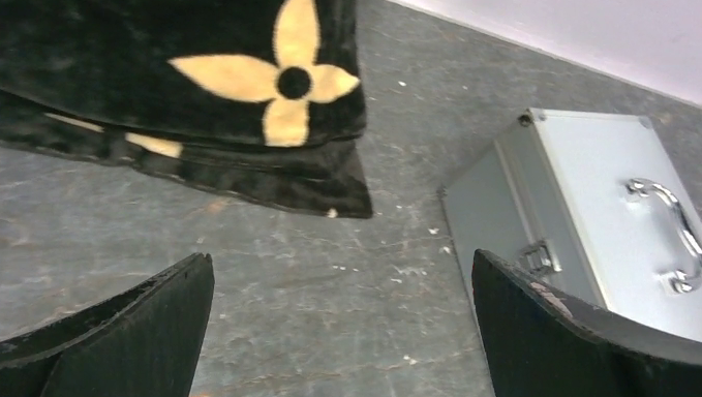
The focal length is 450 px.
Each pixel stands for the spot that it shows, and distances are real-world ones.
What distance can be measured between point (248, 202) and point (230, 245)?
48 millimetres

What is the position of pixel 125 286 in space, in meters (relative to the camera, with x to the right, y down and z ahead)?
(-0.187, 0.073, 0.366)

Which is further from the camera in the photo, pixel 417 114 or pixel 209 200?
pixel 417 114

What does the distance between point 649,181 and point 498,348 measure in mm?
345

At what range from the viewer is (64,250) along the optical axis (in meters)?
0.362

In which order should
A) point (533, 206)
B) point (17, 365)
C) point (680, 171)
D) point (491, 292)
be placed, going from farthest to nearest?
point (680, 171)
point (533, 206)
point (491, 292)
point (17, 365)

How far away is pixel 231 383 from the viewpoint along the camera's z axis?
0.361 m

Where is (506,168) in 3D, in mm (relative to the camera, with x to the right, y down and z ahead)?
(142, -28, 412)

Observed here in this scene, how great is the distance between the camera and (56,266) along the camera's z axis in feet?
1.163

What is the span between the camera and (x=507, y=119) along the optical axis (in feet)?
2.018

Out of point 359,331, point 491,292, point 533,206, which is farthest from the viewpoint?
point 359,331

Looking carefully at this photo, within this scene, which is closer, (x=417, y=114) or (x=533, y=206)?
(x=533, y=206)

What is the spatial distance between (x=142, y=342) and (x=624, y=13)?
81.3 cm

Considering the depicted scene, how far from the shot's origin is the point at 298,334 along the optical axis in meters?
0.396

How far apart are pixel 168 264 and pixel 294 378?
0.147 meters

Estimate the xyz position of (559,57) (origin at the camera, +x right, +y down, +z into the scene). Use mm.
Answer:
(338, -229, 727)

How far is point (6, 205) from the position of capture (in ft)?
1.187

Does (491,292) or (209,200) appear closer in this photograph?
(491,292)

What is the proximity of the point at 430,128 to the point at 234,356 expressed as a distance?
349 millimetres

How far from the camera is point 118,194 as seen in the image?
396mm

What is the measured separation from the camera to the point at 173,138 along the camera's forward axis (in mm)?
391

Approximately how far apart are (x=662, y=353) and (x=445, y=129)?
515 millimetres

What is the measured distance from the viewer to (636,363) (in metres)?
0.065
